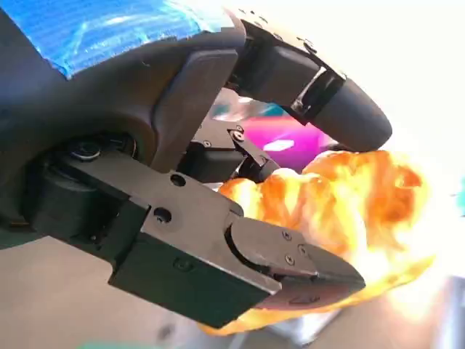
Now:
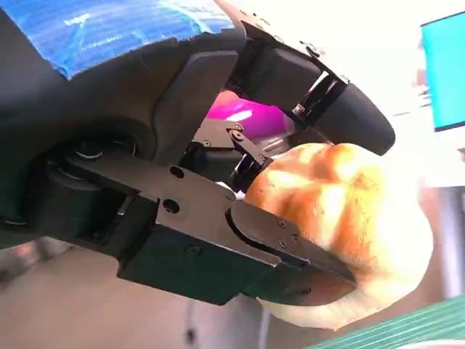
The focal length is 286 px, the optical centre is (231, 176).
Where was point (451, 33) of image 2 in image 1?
out of view
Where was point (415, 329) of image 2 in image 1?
out of view
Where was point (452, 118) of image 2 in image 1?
out of view
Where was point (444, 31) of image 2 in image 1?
out of view
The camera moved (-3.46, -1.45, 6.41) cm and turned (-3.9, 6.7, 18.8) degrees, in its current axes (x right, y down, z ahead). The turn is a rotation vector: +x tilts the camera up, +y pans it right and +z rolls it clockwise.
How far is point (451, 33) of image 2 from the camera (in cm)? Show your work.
In image 1: out of view, so can't triangulate
Estimated depth ≈ 85.2 cm
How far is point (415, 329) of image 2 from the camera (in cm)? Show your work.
In image 1: out of view, so can't triangulate
Estimated depth ≈ 39.2 cm
